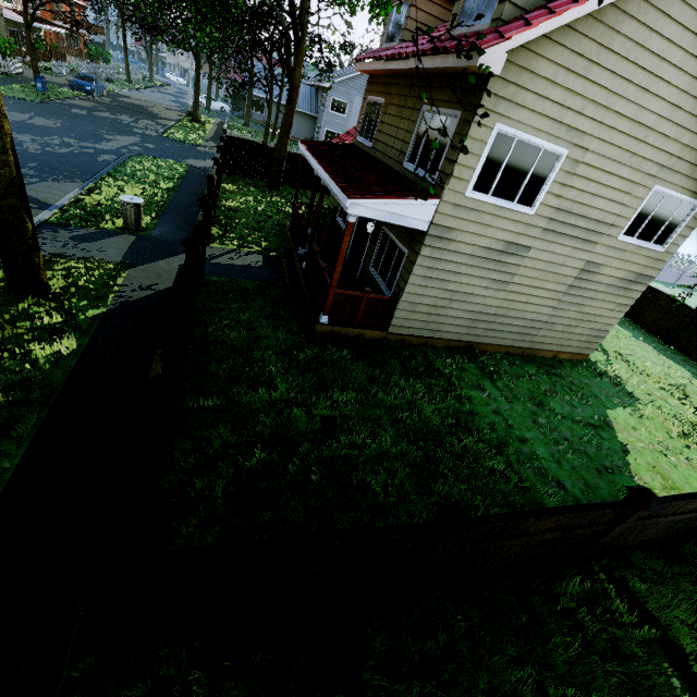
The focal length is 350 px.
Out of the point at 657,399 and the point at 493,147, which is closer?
the point at 493,147

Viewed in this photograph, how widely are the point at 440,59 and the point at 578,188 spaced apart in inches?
169

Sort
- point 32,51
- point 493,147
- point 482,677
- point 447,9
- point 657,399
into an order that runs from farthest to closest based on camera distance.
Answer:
1. point 32,51
2. point 657,399
3. point 447,9
4. point 493,147
5. point 482,677

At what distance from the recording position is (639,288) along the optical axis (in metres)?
10.8

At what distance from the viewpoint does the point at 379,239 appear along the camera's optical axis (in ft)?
34.2

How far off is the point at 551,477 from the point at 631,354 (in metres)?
10.6

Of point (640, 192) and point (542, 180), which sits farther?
point (640, 192)

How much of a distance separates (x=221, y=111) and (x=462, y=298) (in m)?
53.7

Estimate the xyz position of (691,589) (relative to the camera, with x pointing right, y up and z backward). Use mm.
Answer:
(5509, -3880, -5605)

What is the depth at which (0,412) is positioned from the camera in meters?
5.12

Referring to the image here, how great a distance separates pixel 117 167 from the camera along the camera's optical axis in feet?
53.8

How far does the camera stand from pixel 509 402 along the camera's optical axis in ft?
29.2

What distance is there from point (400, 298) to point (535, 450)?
465 cm

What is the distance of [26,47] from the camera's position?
117ft

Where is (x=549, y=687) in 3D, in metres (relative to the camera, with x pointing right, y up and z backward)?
(2.37, -4.00, -4.11)

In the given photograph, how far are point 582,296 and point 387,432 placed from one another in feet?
26.0

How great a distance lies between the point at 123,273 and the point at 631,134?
12.5 m

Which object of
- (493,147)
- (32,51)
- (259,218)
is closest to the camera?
(493,147)

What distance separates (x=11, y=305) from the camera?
7.15 m

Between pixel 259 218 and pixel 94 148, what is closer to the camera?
pixel 259 218

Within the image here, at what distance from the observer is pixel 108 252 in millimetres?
9805

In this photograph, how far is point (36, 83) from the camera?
23.5 metres

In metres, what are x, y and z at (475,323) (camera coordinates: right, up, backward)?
(3.66, 0.71, -10.05)
